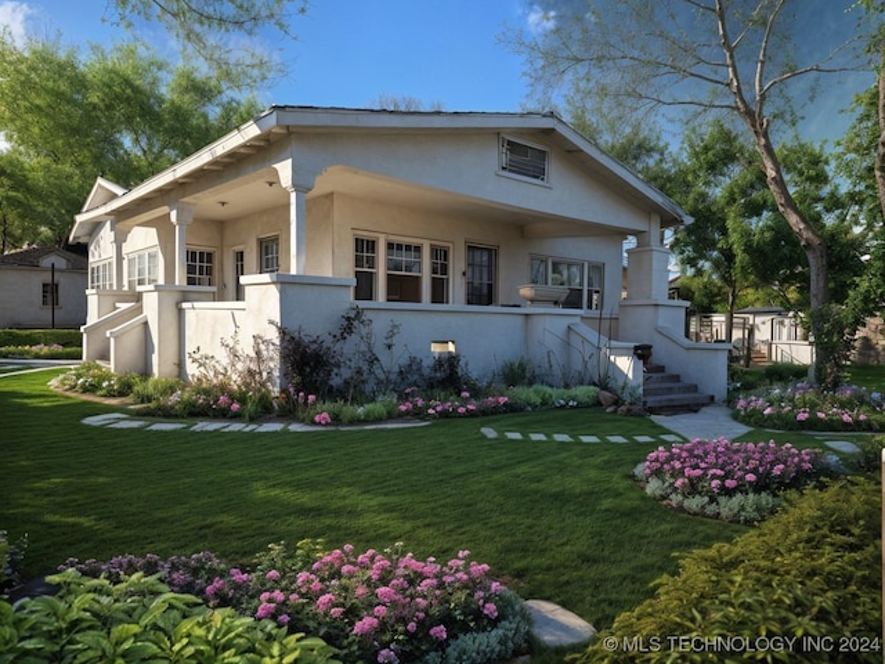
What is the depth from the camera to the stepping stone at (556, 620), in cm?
262.9
